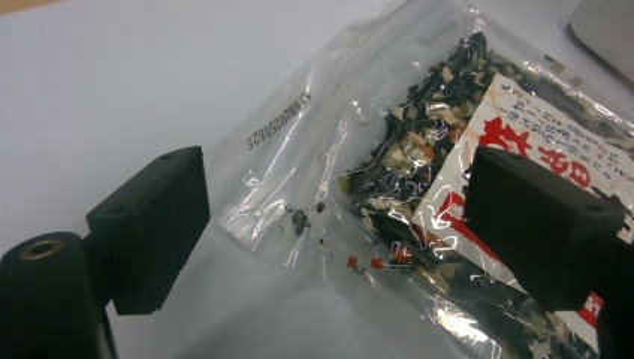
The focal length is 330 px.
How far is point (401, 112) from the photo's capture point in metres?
0.13

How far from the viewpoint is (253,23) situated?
164 mm

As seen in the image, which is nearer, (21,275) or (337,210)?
(21,275)

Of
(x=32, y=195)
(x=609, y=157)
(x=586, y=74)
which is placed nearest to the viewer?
(x=32, y=195)

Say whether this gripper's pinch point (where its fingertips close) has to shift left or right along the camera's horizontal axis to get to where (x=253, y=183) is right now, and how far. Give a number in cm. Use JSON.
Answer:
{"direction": "left", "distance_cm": 2.9}

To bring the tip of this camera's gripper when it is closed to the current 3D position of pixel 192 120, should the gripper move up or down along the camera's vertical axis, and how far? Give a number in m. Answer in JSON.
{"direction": "up", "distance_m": 0.020}

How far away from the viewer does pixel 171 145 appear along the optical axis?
0.410ft

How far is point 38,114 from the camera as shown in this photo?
0.12 metres

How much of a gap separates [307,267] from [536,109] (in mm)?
130

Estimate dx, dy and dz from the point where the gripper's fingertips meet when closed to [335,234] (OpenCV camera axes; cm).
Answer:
(0.2, 2.3, 0.1)

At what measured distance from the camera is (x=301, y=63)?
0.517 feet

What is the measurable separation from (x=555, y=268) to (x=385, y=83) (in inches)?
3.85

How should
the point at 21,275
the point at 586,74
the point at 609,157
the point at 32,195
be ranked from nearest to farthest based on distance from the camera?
the point at 21,275
the point at 32,195
the point at 609,157
the point at 586,74

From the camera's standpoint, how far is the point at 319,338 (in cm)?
10.4

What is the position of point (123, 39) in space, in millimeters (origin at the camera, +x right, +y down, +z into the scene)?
(-86, -63, 144)

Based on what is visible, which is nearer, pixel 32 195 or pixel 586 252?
pixel 586 252

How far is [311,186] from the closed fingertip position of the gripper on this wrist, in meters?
0.01

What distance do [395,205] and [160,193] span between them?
7.6 cm

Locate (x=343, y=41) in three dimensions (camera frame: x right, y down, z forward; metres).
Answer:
(0.013, -0.070, 0.164)

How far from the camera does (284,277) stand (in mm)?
111

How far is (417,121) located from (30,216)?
0.466ft

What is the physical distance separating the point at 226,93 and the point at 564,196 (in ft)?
0.41

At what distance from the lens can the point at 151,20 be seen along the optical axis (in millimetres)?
152

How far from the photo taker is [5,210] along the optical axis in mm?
104

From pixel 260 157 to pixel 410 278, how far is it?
0.228 ft

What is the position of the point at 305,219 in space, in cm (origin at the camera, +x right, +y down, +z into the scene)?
(-0.4, 1.3, 11.2)

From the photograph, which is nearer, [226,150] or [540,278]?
[540,278]
